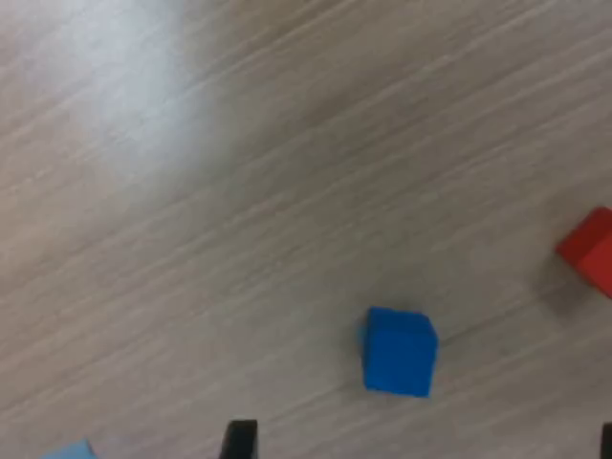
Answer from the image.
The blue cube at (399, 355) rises 3.1 centimetres from the work surface.
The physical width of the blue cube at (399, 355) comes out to 2.7 centimetres.
